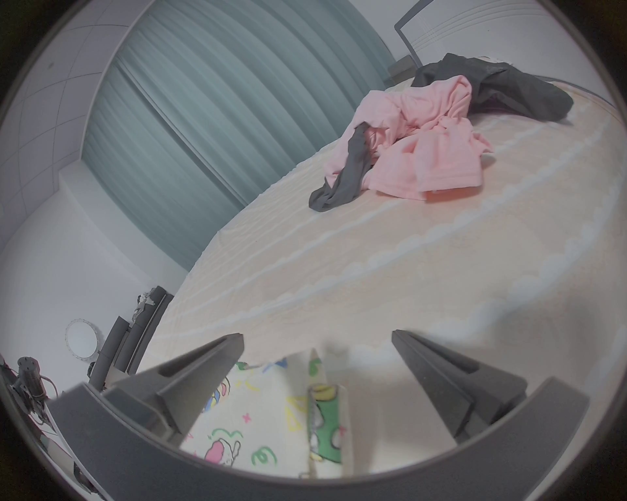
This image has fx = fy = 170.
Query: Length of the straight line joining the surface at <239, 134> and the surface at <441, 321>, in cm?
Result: 157.7
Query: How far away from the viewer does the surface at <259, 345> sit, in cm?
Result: 16.3
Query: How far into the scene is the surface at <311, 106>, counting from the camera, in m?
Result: 1.009
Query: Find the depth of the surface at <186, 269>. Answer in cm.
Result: 215.5
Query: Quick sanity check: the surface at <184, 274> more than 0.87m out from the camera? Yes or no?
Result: Yes.
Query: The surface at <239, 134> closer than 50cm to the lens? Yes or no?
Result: No.
